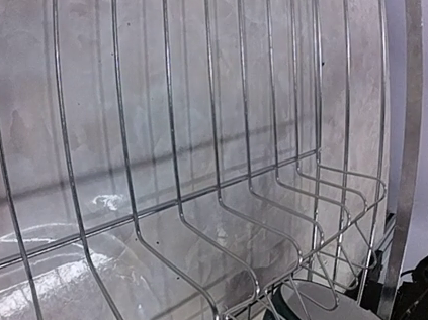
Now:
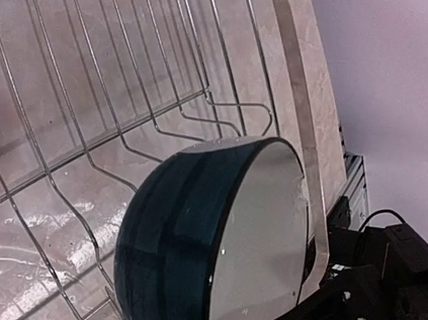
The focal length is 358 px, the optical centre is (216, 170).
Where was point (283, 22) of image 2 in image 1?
[411, 60]
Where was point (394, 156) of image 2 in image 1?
out of view
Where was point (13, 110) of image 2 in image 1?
[138, 72]
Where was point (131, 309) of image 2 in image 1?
moved
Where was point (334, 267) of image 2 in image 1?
hidden
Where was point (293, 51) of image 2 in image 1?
[415, 91]
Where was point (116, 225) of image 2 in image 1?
hidden
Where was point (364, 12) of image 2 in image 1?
out of view
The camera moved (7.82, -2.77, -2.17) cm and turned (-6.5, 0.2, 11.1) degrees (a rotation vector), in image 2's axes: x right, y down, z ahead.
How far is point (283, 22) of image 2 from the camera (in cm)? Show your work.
Same point in image 1: (411, 60)
Lens distortion: too large to triangulate
Depth ~ 24.9 cm
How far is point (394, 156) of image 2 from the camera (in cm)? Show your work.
Same point in image 1: out of view, so can't triangulate
Depth ~ 65.2 cm
